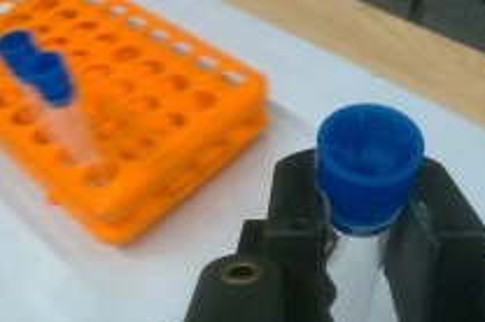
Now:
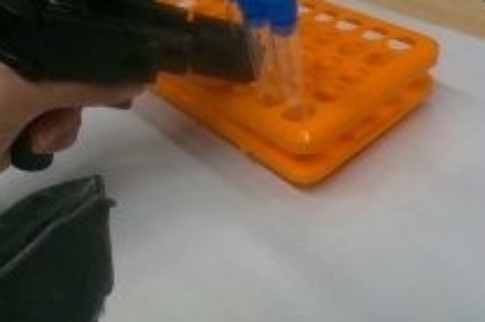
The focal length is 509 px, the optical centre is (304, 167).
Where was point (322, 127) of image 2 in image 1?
[124, 192]
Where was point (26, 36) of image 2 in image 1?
out of view
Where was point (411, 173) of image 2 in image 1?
[235, 223]
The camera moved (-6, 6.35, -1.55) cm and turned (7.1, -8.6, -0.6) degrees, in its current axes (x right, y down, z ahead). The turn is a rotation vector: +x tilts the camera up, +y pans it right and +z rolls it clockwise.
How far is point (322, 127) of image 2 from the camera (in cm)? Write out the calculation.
Same point in image 1: (124, 192)
Lens distortion: small
With the camera's turn undone = (124, 192) rotated by (-7.1, 8.6, 0.6) degrees = (204, 252)
Disparity in y = 252 - 127 = 125 px
Pixels from centre = 252 - 167 = 85 px
Depth = (focal length * move down - pixels from centre * move ahead) / disparity = (509 * 6.35 - 85 * (-1.55)) / 125 = (3232.15 - (-131.75)) / 125 = 3363.9 / 125 = 26.9 cm
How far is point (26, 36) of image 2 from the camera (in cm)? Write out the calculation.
Same point in image 1: out of view, so can't triangulate
Depth by eye ~ 21.4 cm
